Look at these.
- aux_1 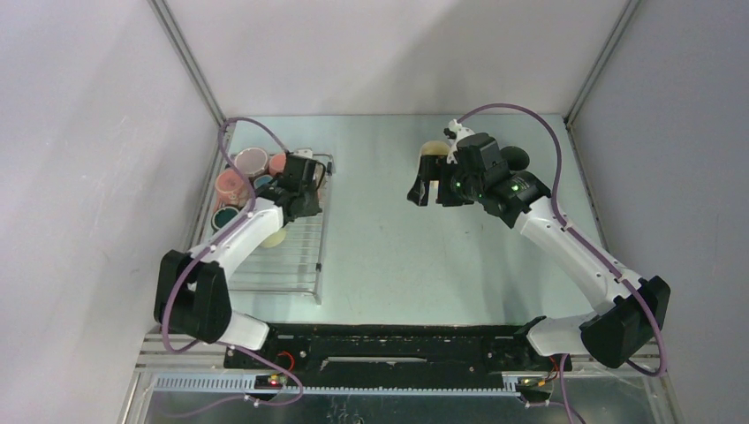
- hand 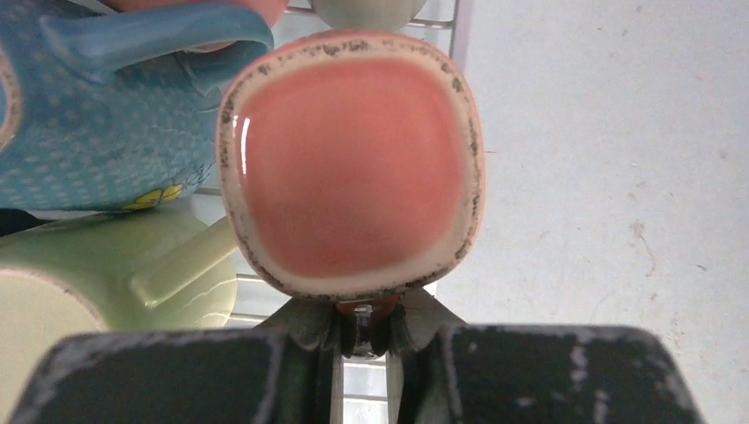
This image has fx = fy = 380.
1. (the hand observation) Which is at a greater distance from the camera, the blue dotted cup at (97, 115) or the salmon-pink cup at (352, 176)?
blue dotted cup
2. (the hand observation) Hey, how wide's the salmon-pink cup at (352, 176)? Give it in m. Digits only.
0.06
